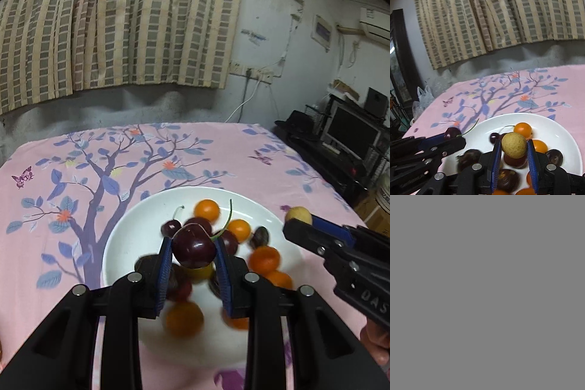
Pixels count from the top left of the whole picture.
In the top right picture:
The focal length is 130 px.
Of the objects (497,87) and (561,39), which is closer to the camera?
(497,87)

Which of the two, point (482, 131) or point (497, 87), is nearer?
point (482, 131)

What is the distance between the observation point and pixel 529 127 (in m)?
0.23

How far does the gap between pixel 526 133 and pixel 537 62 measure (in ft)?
2.86

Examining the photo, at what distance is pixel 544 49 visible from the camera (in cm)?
87.1

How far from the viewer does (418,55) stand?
136.7 cm

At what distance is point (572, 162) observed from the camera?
0.14 meters

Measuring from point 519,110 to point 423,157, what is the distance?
284mm

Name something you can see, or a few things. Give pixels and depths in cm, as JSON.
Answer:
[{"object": "yellowish round fruit", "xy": [514, 145], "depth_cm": 10.2}]

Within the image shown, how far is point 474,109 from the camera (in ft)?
1.40

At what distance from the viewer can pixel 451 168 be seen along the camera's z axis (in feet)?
0.73

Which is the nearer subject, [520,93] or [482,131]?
[482,131]

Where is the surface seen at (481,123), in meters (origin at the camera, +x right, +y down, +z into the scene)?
(-0.016, 0.061, 0.301)

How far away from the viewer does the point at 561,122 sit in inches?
9.77

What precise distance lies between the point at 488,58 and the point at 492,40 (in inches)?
8.22

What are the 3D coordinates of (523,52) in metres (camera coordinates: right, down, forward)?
(0.276, -0.372, 0.951)

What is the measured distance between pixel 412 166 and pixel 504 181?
0.440 feet

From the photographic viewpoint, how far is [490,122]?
0.30 metres
